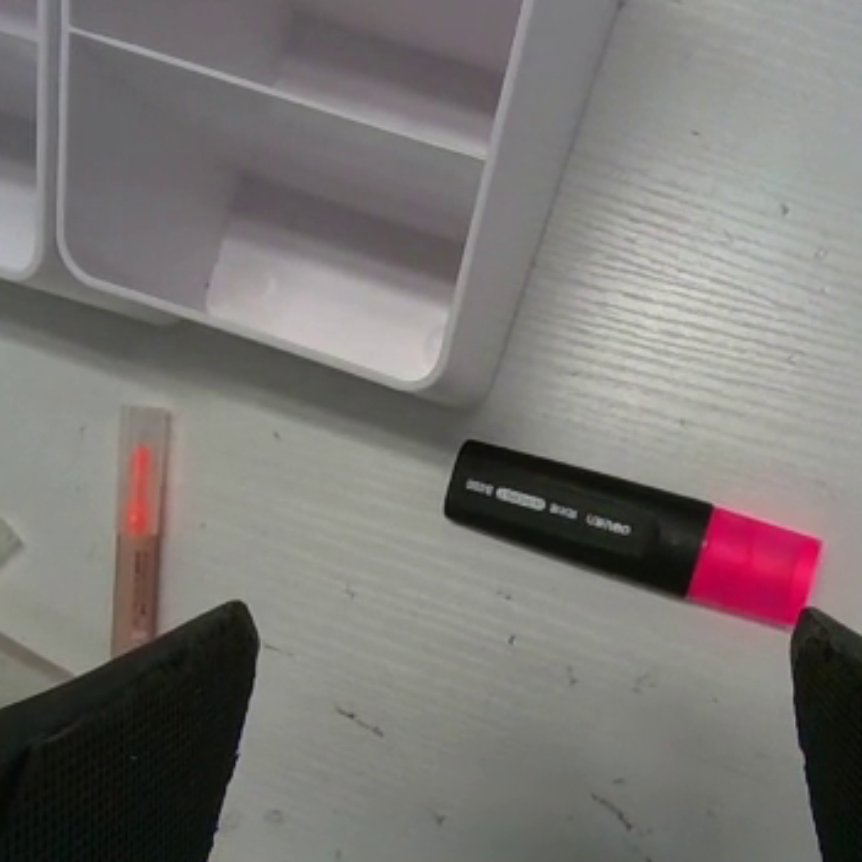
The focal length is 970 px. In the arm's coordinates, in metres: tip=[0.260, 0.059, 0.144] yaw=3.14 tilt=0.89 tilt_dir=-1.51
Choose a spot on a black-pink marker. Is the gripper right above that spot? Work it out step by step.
Black-pink marker: pixel (703, 553)
Where the gripper would land: (576, 579)
Offset right in the picture: about 0.036 m
Offset up in the picture: about 0.009 m
Picture right, in the arm's axes = (cos(yaw), sin(yaw)) = (cos(3.14), sin(3.14)) = (-1.000, 0.002)
Picture up, in the arm's axes = (-sin(yaw), cos(yaw)) = (-0.002, -1.000)
Move = offset right * picture right + offset up * picture up = 0.036 * (-1.000, 0.002) + 0.009 * (-0.002, -1.000) = (-0.036, -0.009) m
Goal = tip + move = (0.260, 0.059) + (-0.036, -0.009) = (0.224, 0.050) m
Distance to move = sqrt((-0.036)^2 + (-0.009)^2) = 0.037 m
Lined up (within 0.02 m)? 0.037 >= 0.02, so no
